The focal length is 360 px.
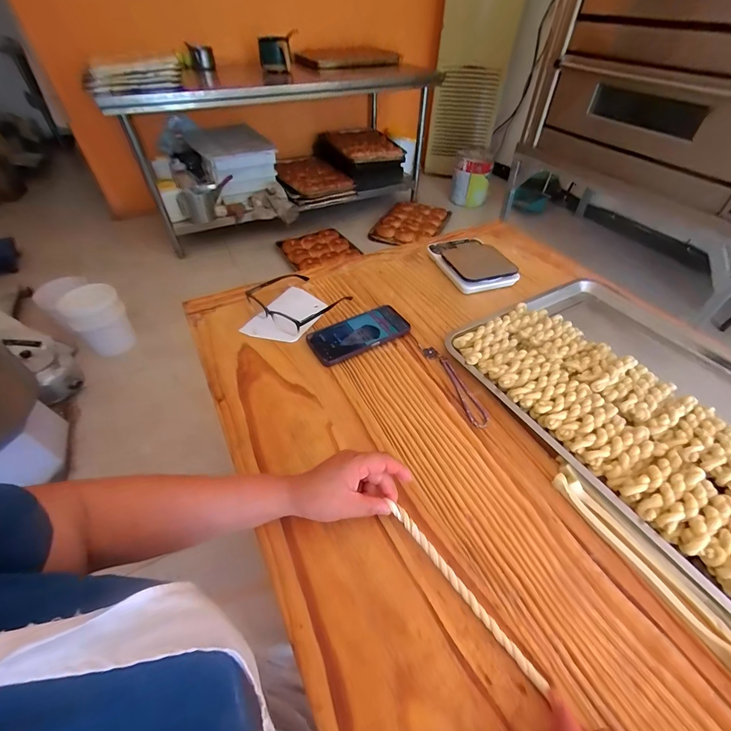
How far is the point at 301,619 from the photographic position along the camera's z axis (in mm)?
329

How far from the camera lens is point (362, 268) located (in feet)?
2.392

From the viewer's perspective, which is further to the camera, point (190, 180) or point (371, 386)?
point (190, 180)

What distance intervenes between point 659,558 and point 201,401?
1466 millimetres

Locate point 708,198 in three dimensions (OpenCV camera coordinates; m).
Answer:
(1.486, -0.725, 1.555)

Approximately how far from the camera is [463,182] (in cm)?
223.5

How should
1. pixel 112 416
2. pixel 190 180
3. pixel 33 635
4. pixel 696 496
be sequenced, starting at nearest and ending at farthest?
1. pixel 33 635
2. pixel 696 496
3. pixel 112 416
4. pixel 190 180

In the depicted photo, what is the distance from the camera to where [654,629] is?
327 mm

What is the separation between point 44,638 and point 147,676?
0.207ft

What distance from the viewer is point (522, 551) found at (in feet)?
1.227

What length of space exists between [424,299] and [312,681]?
22.48 inches

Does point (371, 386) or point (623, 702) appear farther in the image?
point (371, 386)

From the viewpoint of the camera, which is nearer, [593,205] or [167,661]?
[167,661]

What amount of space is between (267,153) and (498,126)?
1.400 m

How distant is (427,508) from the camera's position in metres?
0.401

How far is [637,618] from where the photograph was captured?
1.091 ft

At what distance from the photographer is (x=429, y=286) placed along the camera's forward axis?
701 mm

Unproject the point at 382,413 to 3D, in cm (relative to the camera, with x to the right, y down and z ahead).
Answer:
(2.4, 6.5, 49.1)

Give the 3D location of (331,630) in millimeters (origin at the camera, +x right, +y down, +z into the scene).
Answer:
(-30, 240, 325)

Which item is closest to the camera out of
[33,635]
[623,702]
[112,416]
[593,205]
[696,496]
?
[33,635]

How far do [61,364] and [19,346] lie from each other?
4.82 inches

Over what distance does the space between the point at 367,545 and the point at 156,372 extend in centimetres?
135.7

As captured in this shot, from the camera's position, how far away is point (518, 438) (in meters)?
0.461
